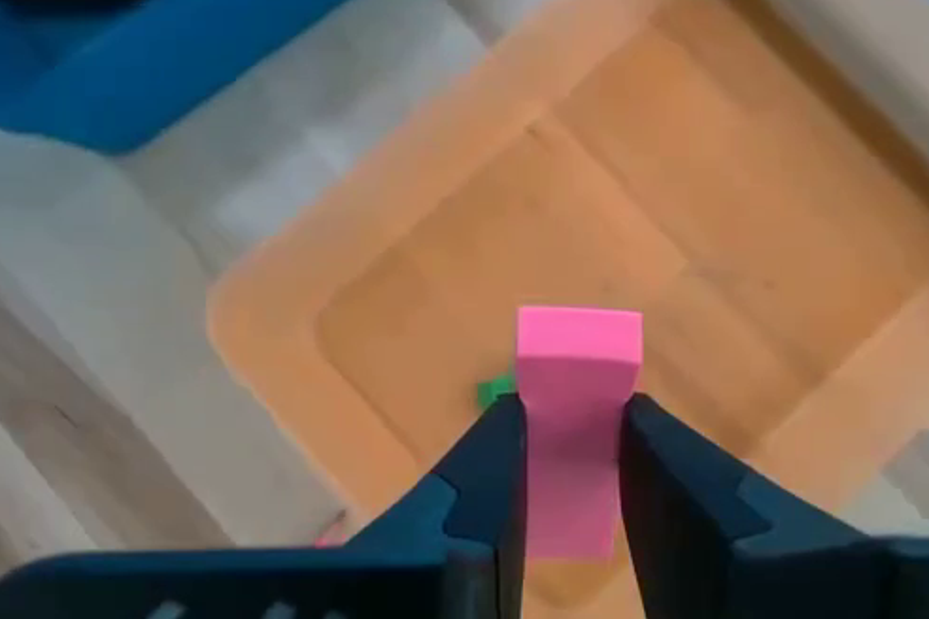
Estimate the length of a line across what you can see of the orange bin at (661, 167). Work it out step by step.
Real size ~ 24.5 cm
Edges: (488, 58), (857, 490)
Apparent size = sqrt((857 - 488)**2 + (490 - 58)**2) = 568 px
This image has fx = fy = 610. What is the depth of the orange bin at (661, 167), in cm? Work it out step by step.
Distance = focal length * real size / apparent size = 610 * 24.5 / 568 = 26.3 cm
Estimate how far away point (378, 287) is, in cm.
26.2
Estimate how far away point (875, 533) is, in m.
0.255
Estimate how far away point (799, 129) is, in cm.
26.6
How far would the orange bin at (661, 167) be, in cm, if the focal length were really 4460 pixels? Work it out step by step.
Distance = focal length * real size / apparent size = 4460 * 24.5 / 568 = 192.4 cm
